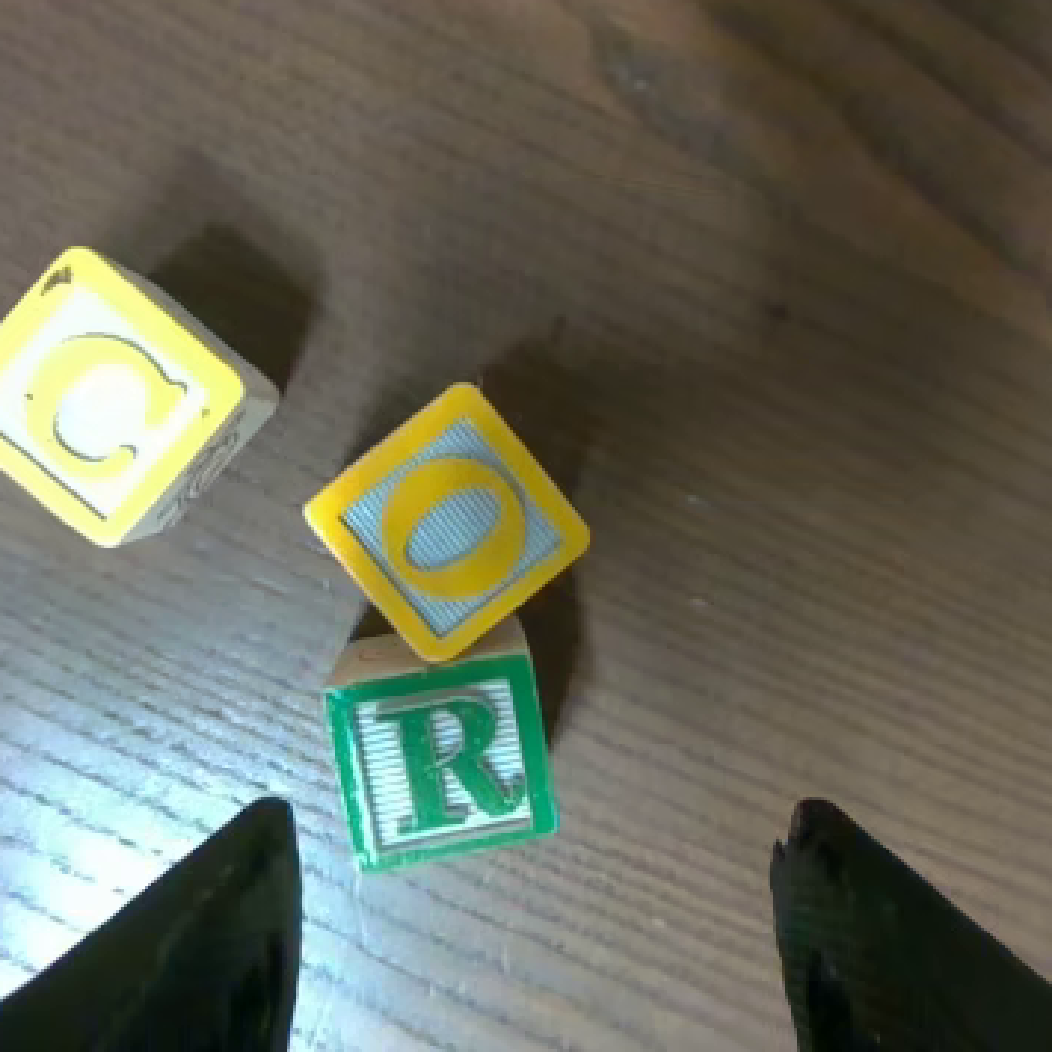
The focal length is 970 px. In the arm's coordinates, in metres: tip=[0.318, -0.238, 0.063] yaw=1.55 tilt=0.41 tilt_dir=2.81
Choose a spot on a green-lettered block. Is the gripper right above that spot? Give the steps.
Green-lettered block: at (443, 757)
Where the gripper would land: (484, 739)
Offset right in the picture ≈ -0.006 m
Offset up in the picture ≈ -0.002 m
Picture right, in the arm's axes = (cos(yaw), sin(yaw)) = (cos(1.55), sin(1.55)) = (0.021, 1.000)
Picture up, in the arm's axes = (-sin(yaw), cos(yaw)) = (-1.000, 0.021)
Move = offset right · picture right + offset up · picture up = -0.006 · (0.021, 1.000) + (-0.002) · (-1.000, 0.021) = (0.002, -0.006) m
Target = tip + move = (0.318, -0.238) + (0.002, -0.006) = (0.320, -0.244) m
Length of the move = √(0.002² + (-0.006)²) = 0.006 m
Lined up (within 0.02 m)? 0.006 < 0.02, so yes
